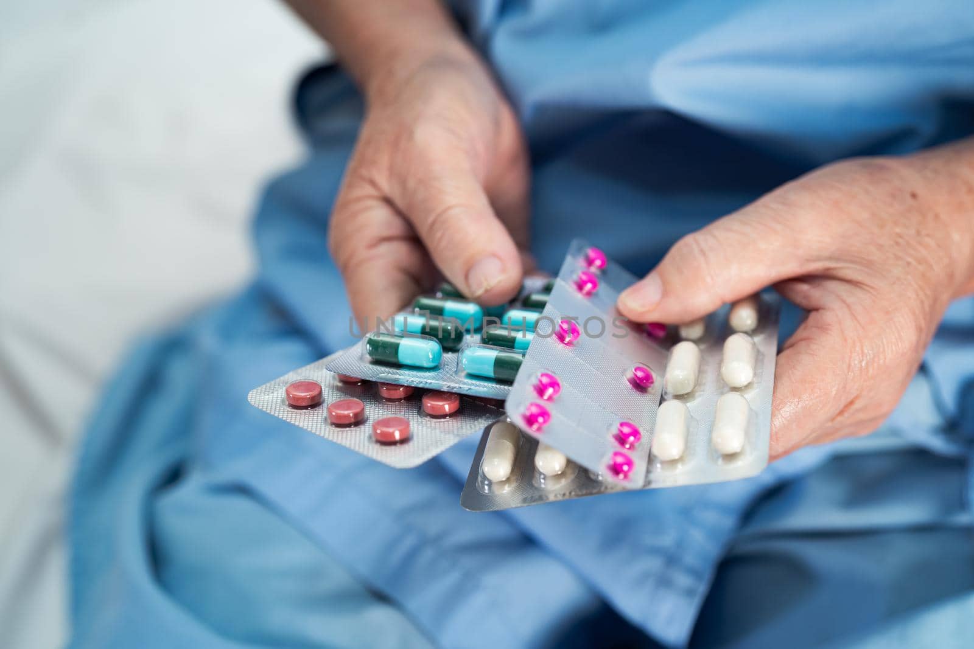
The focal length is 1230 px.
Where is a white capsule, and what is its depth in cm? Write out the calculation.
Location: (730, 423)
Edge pixels: (725, 454), (735, 392)
Apparent size = sqrt((735 - 725)^2 + (454 - 392)^2) = 63 px
Actual size: about 1.8 cm
Depth = focal length * actual size / apparent size = 1230 * 1.8 / 63 = 35.1 cm
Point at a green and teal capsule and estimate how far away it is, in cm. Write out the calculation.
Location: (403, 350)
Edge pixels: (365, 345), (442, 355)
Apparent size = sqrt((442 - 365)^2 + (355 - 345)^2) = 78 px
Actual size: about 2.3 cm
Depth = focal length * actual size / apparent size = 1230 * 2.3 / 78 = 36.3 cm
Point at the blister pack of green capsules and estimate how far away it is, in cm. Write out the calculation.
Location: (449, 343)
Edge pixels: (329, 367), (531, 328)
Apparent size = sqrt((531 - 329)^2 + (367 - 328)^2) = 206 px
Actual size: about 6.3 cm
Depth = focal length * actual size / apparent size = 1230 * 6.3 / 206 = 37.6 cm
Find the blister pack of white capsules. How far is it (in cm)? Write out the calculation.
Location: (610, 384)
Edge pixels: (478, 449), (777, 350)
Apparent size = sqrt((777 - 478)^2 + (449 - 350)^2) = 315 px
Actual size: about 9.2 cm
Depth = focal length * actual size / apparent size = 1230 * 9.2 / 315 = 35.9 cm
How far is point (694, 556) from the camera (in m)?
0.401
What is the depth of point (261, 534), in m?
0.417
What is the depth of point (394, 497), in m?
0.418
